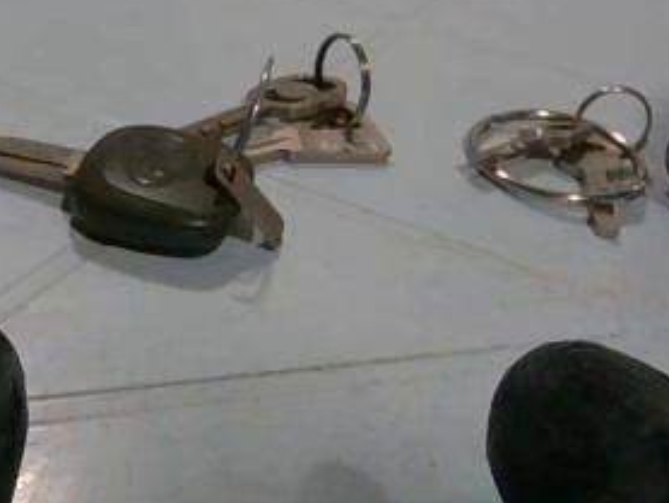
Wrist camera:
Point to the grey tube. Not in the image.
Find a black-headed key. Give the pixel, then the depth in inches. (152, 181), 7 inches
